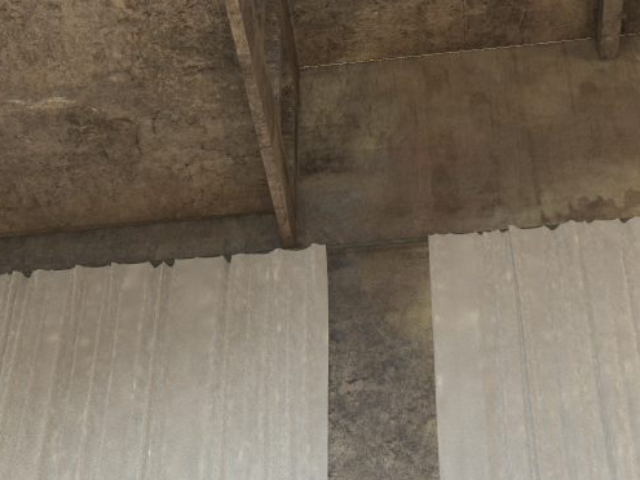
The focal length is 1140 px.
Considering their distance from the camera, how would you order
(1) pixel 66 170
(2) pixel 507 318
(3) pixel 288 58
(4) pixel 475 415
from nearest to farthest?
(4) pixel 475 415, (2) pixel 507 318, (1) pixel 66 170, (3) pixel 288 58

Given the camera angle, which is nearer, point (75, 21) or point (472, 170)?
point (75, 21)

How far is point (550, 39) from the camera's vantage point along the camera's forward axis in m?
13.0

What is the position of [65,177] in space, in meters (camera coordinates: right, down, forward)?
(-2.46, -0.56, 11.52)

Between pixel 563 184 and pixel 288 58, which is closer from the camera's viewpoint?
pixel 563 184

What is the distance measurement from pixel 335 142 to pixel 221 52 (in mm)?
2258

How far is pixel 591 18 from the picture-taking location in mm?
12827

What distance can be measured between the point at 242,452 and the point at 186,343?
4.61 feet

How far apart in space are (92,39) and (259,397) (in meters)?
3.36

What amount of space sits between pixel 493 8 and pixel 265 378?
5.05 metres

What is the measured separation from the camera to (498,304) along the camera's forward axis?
10.3 metres

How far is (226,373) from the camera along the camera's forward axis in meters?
10.2

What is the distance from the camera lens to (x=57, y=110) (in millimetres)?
10947

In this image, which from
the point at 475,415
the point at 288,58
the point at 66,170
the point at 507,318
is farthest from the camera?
the point at 288,58

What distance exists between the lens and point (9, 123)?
36.3ft

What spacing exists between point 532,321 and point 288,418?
2351 mm

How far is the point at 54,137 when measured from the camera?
11.2 meters

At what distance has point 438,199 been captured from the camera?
458 inches

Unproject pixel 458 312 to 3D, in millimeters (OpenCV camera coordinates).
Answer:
(1253, 645, 10358)

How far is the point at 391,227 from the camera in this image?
1145 cm

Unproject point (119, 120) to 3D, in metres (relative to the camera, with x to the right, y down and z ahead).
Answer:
(-1.83, -1.05, 11.03)

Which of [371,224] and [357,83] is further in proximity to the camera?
[357,83]

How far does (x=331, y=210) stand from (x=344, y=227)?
0.92 ft
